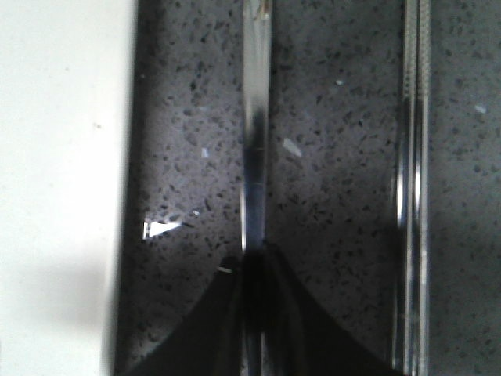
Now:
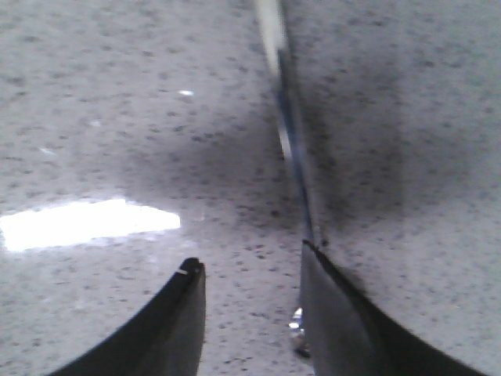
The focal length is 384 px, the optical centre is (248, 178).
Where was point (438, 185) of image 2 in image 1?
out of view
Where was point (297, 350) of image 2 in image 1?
out of view
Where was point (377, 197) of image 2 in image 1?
out of view
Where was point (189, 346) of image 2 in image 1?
on the gripper
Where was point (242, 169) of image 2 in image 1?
out of view
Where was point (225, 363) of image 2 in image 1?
out of view
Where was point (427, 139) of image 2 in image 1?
out of view
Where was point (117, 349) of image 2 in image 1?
on the gripper
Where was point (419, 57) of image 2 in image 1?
out of view
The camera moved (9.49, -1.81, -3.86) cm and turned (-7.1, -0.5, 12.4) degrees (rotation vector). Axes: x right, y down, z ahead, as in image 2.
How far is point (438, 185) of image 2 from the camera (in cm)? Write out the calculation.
In image 1: out of view, so can't triangulate
Estimated depth: about 17.4 cm
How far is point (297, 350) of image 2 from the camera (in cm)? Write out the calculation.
In image 1: out of view, so can't triangulate
Estimated depth: about 18.6 cm
